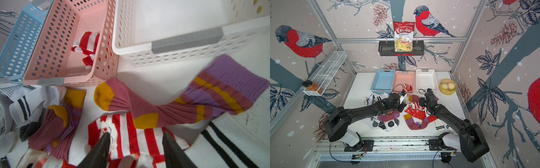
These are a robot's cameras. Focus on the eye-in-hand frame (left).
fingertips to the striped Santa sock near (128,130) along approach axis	0.06 m
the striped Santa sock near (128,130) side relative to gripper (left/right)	left
